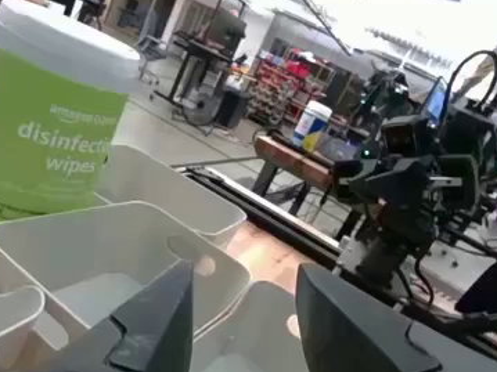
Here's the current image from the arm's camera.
[request] What horizontal-and-vertical displacement aligns the gripper with the disinfecting wipes canister at pixel (58, 76) (millimetres)? Count right and up as positive.
[reply] [-110, 39]
[request] Given the gripper's current pointing direction, how far ahead of the fingertips is the disinfecting wipes canister at pixel (58, 76) (millimetres)?
[reply] 214
